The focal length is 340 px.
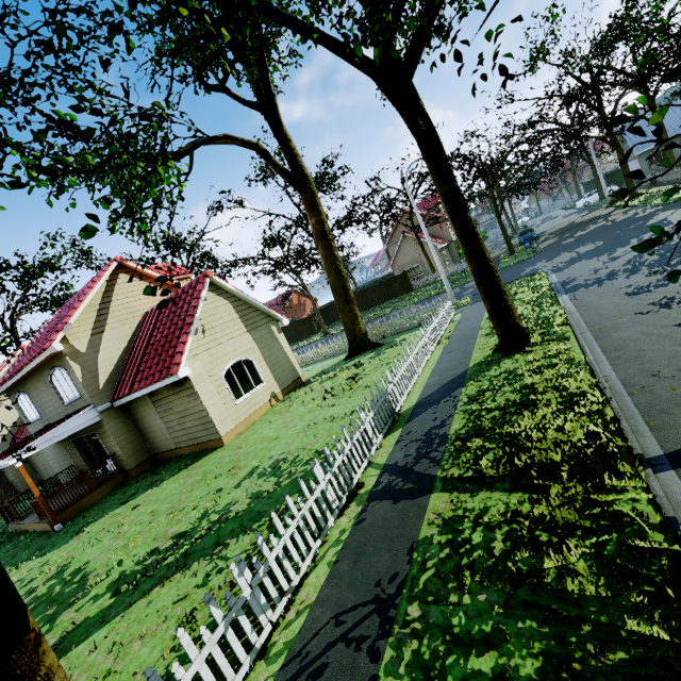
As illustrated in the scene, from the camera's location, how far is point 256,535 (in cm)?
464

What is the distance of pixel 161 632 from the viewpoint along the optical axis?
5156 millimetres

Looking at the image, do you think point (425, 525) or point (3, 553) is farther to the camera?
point (3, 553)

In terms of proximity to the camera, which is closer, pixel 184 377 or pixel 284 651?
pixel 284 651

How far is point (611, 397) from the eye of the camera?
5.94 m

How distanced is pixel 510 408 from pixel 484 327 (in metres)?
6.79

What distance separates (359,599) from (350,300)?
14777 mm

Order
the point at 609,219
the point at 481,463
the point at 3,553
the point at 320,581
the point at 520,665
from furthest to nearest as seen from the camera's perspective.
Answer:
the point at 609,219 > the point at 3,553 > the point at 481,463 > the point at 320,581 > the point at 520,665

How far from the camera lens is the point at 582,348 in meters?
8.20

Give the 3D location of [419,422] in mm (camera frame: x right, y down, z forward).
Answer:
(1879, 1955, 8070)

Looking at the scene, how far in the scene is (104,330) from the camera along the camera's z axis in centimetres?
1554

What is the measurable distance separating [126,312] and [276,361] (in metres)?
7.64

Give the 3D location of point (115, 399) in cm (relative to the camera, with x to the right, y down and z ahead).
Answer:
(-961, 252, 1455)

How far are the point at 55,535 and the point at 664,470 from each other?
54.5ft

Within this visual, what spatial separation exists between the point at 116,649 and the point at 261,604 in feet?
9.44

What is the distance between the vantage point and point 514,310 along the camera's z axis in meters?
9.80

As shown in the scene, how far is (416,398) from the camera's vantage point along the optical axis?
955 centimetres

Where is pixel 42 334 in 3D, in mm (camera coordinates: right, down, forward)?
(-14984, -294, 17094)

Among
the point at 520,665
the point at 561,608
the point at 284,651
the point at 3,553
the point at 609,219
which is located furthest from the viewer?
the point at 609,219

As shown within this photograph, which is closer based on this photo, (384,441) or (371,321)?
(384,441)

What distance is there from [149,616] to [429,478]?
517 cm

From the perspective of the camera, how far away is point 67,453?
17.2 meters

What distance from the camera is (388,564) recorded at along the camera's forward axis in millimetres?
4613
